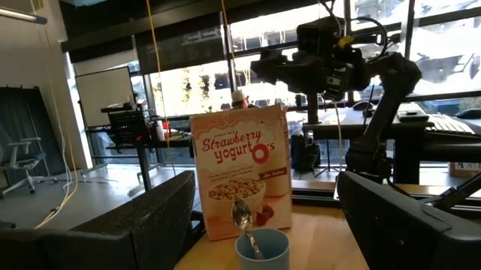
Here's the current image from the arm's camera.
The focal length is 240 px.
[INFO] the light blue cup near 271,238 lateral offset from the fingertips: 1.3 inches to the right
[INFO] left or right from the jaws to the bowl near 219,205: left
[INFO] fingertip move to the metal spoon near 241,210: 0.5 inches to the left, 6.9 inches down, 8.4 inches forward
[INFO] the bowl near 219,205 forward separation from the gripper tips along the gripper's pointing direction: 13.6 inches
[INFO] end effector to the light blue cup near 271,238 axial: 7.9 inches
[INFO] the light blue cup near 271,238 vertical displacement from end effector boresight, wrist camera: 8.6 inches down
